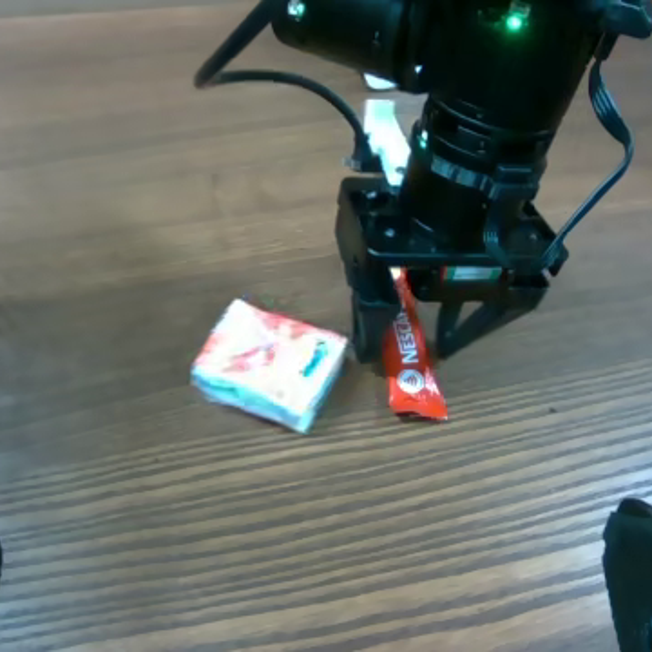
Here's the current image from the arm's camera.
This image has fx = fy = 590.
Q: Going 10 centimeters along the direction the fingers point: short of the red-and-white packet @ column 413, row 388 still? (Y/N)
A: Y
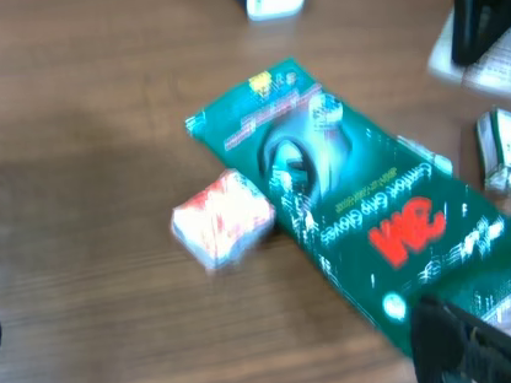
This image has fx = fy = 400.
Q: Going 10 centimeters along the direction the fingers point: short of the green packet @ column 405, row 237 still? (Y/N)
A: Y
